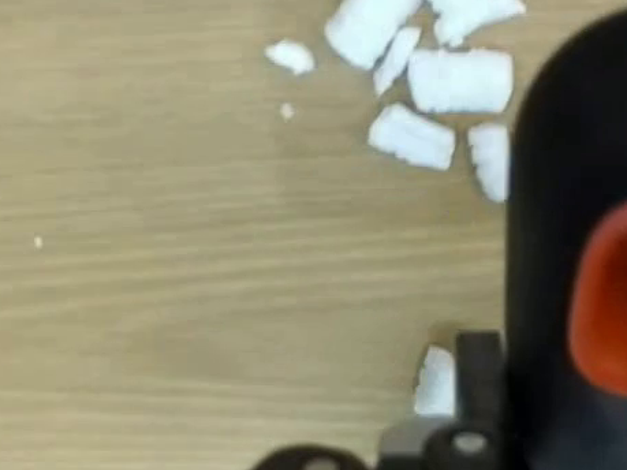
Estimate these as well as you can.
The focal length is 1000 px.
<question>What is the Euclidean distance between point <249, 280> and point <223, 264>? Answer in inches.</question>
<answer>0.5 inches</answer>
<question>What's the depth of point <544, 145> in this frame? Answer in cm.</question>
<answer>11.2 centimetres</answer>
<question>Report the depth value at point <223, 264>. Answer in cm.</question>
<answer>39.8 centimetres</answer>
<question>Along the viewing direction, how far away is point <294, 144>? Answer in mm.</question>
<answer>369 millimetres</answer>
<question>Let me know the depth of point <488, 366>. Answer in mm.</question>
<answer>149 millimetres</answer>
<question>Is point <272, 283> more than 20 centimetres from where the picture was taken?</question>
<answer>Yes</answer>
